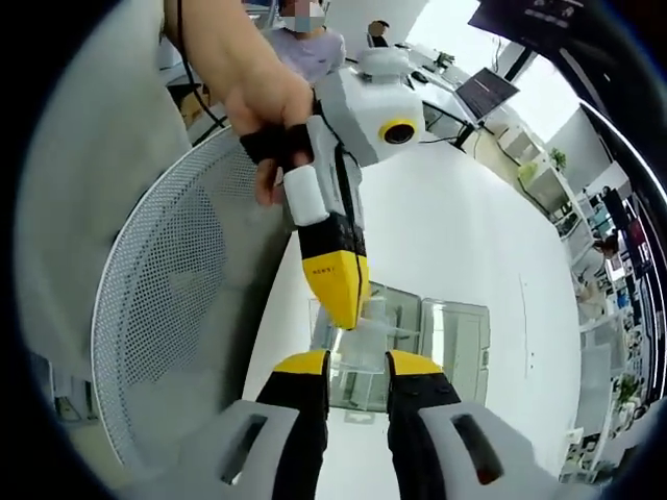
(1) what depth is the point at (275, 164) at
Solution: 0.161 m
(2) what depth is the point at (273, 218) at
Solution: 0.303 m
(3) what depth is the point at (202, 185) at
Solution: 0.180 m
